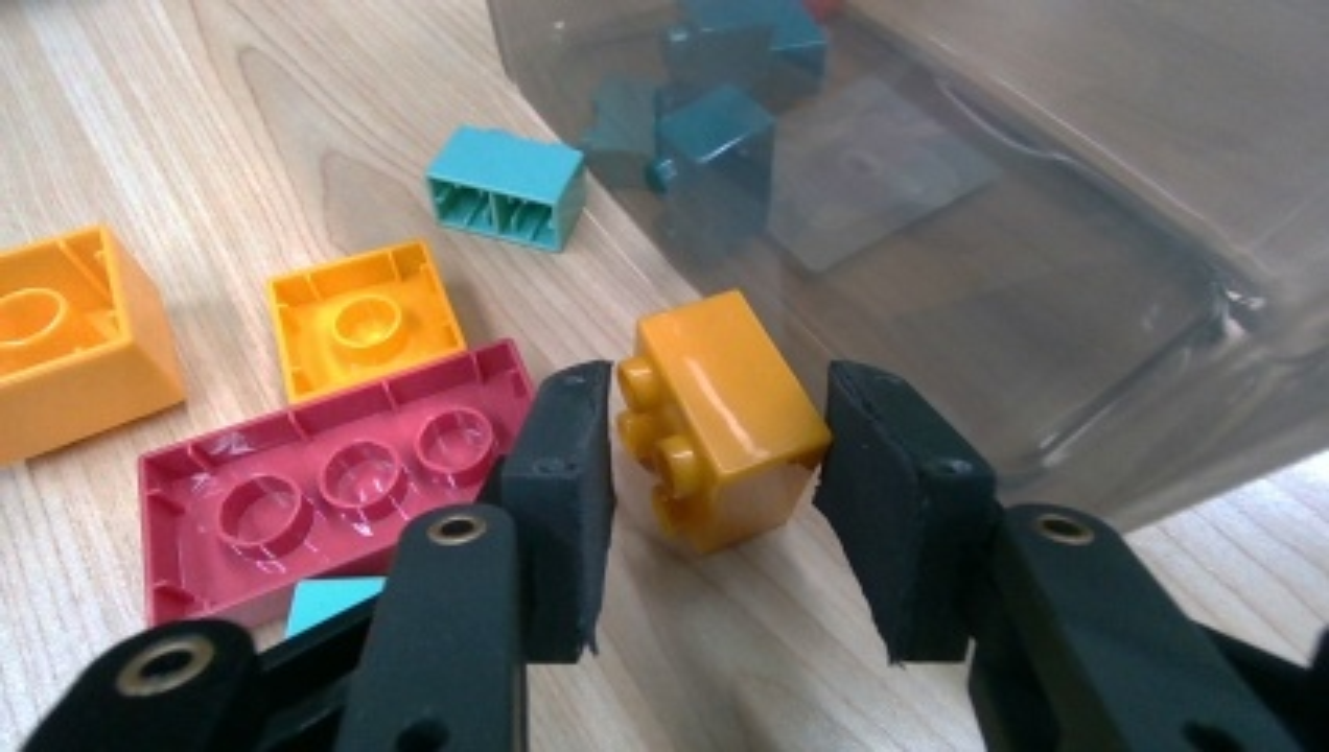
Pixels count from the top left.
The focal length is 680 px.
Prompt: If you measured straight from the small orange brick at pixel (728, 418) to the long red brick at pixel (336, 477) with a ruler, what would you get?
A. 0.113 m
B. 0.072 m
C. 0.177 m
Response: B

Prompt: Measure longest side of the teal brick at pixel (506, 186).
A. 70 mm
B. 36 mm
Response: B

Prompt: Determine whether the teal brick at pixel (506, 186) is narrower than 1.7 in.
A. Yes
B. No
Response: A

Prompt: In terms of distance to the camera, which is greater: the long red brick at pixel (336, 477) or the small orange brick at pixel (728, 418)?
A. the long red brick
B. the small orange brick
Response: A

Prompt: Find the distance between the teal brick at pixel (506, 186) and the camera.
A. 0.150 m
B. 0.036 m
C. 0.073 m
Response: A

